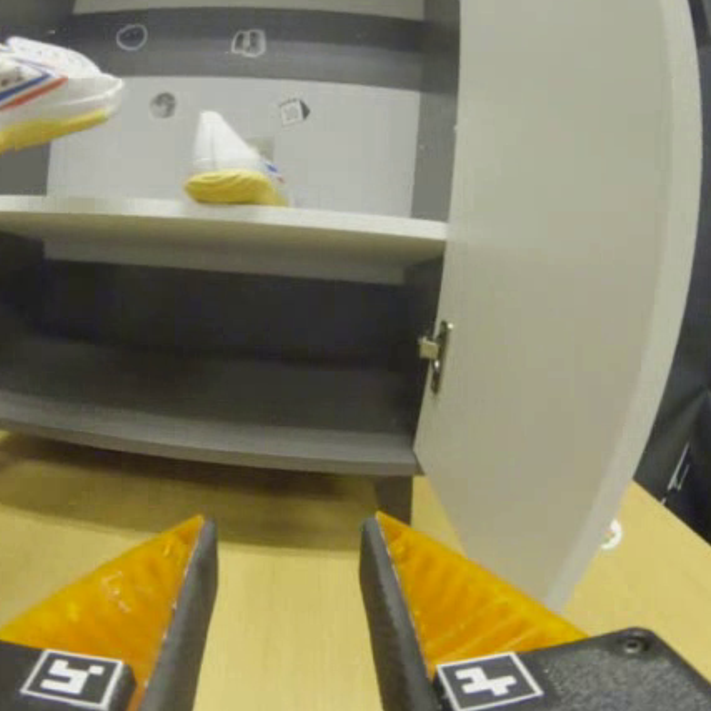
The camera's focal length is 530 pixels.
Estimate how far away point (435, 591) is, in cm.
10.0
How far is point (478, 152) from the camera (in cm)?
28.7
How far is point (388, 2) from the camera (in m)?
0.53
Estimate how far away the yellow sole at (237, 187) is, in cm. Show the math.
Actual span: about 5.9 cm
Endpoints: (185, 187), (275, 187)
Apparent span = 275 - 185 = 90 px
Depth = focal length * actual span / apparent span = 530 * 5.9 / 90 = 34.7 cm
